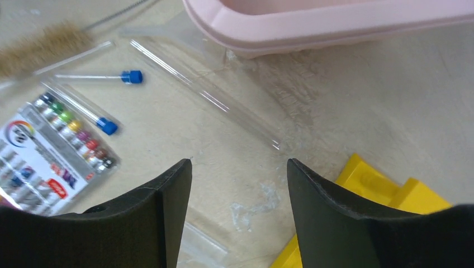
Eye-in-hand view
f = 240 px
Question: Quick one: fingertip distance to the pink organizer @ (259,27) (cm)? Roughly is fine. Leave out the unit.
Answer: 8

